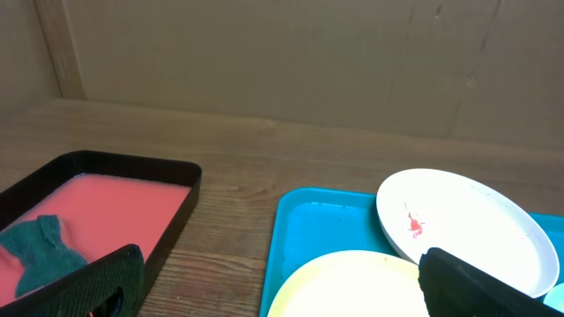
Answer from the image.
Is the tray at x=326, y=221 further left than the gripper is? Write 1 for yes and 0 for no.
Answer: 0
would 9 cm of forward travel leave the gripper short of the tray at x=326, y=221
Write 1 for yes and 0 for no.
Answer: 1
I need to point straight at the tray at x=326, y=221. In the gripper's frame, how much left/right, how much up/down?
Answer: 5.3 cm right; 15.0 cm down
